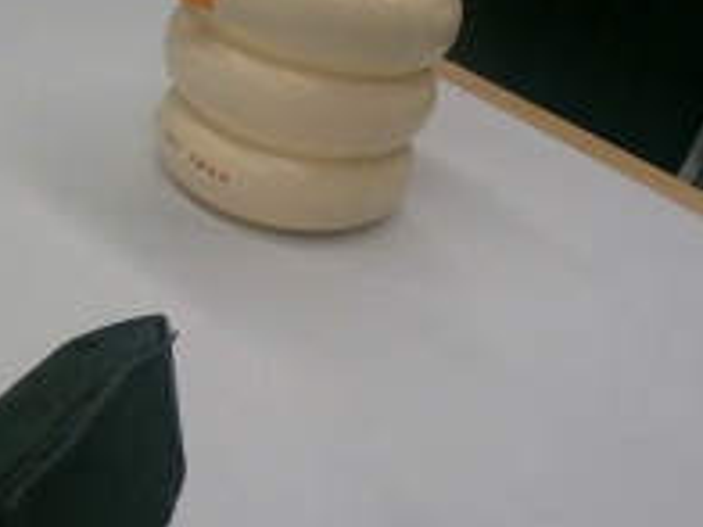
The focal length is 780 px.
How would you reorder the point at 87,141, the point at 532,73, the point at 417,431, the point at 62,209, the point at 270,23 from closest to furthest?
the point at 417,431 < the point at 270,23 < the point at 62,209 < the point at 87,141 < the point at 532,73

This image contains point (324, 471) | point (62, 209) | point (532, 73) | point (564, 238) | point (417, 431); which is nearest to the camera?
point (324, 471)

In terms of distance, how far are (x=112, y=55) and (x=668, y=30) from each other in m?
1.46

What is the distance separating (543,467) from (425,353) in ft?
0.18

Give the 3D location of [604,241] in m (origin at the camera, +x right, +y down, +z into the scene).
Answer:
(0.123, -0.010, 0.366)

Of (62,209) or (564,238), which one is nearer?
(62,209)

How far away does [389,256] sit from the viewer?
30.7cm

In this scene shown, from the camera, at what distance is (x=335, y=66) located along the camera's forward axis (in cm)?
26.1

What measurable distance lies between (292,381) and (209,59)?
0.373ft

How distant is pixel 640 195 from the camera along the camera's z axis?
42.7cm

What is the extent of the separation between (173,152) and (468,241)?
4.89 inches

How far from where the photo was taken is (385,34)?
257 mm

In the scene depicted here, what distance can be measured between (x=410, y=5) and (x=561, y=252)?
140mm

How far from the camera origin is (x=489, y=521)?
207 millimetres

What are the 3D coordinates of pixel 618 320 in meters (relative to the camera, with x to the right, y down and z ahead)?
(0.110, 0.023, 0.309)

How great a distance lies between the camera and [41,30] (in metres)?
0.40

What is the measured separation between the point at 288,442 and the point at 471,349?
0.272 feet

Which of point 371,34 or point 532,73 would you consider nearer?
point 371,34

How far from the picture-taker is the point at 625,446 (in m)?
0.25

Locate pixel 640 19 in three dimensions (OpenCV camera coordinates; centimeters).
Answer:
(60.2, -50.7, 158.6)

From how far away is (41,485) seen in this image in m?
0.06

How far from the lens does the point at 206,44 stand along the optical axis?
0.27 metres

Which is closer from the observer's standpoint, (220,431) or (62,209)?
(220,431)
